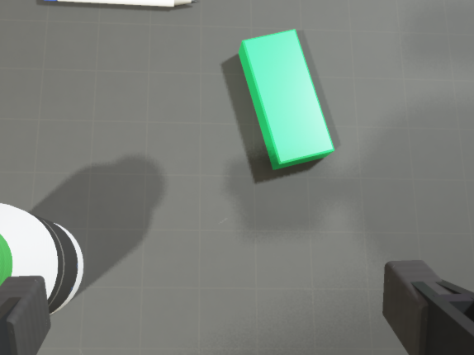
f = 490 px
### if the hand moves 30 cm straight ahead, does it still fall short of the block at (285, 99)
No

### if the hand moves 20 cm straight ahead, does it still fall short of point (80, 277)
No

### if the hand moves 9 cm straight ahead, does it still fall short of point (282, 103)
Yes

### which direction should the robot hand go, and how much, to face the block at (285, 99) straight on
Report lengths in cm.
4.0 cm to the right, then 3.0 cm up

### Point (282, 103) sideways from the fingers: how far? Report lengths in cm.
3.9 cm to the right

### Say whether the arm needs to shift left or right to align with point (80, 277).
Left

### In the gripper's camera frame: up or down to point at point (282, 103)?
Up

